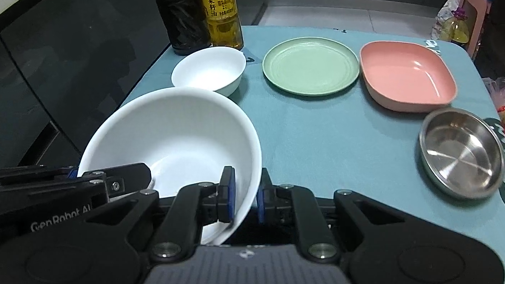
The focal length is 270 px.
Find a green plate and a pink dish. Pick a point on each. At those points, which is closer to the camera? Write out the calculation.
Green plate: pixel (311, 66), depth ≈ 40.2 cm
Pink dish: pixel (407, 78), depth ≈ 34.7 cm
Depths: 34.7 < 40.2
Closer to the camera: pink dish
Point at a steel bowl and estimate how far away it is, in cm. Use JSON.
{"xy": [462, 155], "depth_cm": 24.2}
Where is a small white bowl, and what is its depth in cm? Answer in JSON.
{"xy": [209, 72], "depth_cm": 40.6}
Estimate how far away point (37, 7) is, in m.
0.322
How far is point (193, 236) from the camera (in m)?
0.065
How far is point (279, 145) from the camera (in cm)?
31.0
